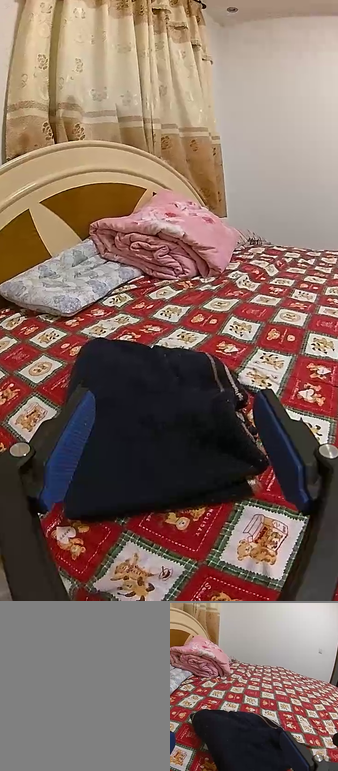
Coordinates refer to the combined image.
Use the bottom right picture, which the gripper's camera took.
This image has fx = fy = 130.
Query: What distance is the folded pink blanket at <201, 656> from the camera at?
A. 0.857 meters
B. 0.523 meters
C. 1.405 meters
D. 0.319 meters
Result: A
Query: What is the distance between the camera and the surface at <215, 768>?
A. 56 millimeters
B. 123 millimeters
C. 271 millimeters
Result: C
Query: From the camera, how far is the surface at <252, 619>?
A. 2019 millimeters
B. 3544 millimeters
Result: A
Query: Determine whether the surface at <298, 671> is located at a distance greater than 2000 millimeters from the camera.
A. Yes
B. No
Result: A
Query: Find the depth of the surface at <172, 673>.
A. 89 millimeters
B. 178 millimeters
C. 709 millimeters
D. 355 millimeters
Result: C
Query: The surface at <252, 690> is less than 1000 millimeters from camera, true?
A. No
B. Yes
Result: B
